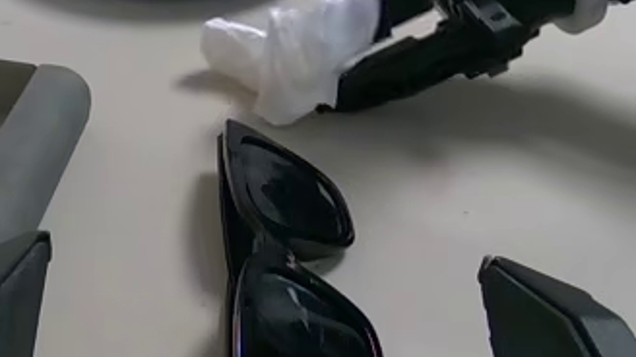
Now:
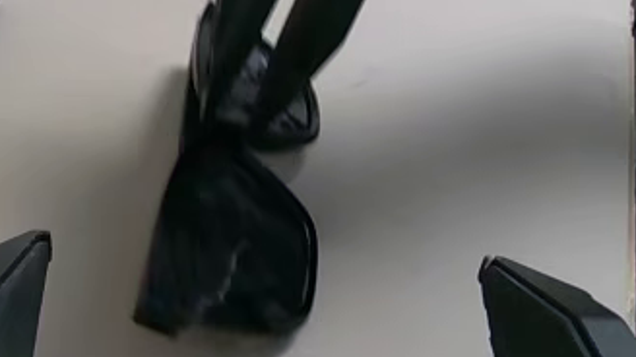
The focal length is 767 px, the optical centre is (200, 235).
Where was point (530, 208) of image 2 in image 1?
[627, 308]
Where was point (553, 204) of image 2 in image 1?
out of view
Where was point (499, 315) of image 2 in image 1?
on the gripper
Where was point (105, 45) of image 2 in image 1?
[191, 161]
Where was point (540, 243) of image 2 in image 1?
out of view
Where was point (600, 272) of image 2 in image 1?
out of view
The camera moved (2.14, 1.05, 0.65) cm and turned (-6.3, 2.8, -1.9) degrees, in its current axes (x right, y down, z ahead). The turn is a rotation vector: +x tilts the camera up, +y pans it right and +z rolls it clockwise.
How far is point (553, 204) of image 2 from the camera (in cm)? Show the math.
Same point in image 1: out of view, so can't triangulate
Estimated depth ≈ 28.7 cm
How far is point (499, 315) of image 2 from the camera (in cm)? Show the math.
Same point in image 1: it moves with the camera, so can't triangulate
Estimated depth ≈ 11.9 cm
